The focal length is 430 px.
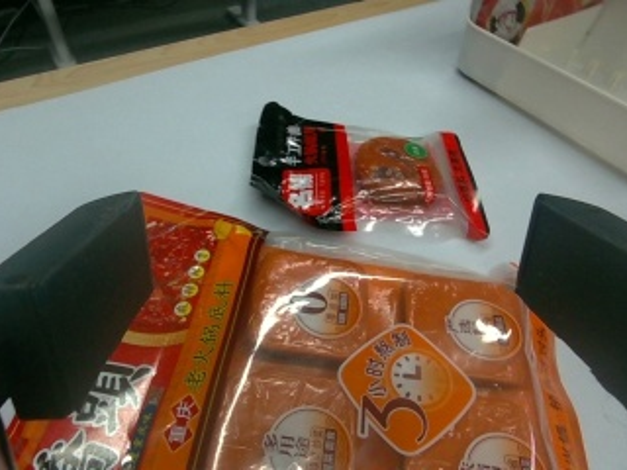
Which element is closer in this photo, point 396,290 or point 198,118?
point 396,290

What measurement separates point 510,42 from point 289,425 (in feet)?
1.22

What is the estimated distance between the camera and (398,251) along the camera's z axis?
269mm

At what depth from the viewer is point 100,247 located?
2.85 inches

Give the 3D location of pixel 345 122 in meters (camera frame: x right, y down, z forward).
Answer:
(0.027, -0.093, 0.351)

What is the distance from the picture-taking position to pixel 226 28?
177.4 centimetres

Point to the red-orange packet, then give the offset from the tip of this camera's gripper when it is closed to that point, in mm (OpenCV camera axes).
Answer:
[149, 324], offset (-86, 49, 104)

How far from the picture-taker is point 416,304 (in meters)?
0.22

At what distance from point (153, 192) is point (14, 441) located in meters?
0.16

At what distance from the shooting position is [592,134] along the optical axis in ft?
1.11

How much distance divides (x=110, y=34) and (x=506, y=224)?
183.9 centimetres

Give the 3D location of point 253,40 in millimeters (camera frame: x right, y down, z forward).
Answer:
(-62, -203, 441)

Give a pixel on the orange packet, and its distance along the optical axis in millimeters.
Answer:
(365, 361), 198 millimeters

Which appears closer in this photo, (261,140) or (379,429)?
(379,429)

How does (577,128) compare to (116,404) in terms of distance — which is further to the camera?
(577,128)

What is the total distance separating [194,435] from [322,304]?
8.2cm

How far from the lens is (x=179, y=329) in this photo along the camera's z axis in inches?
8.25

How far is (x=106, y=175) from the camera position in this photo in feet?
0.94

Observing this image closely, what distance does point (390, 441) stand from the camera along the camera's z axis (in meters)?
0.17
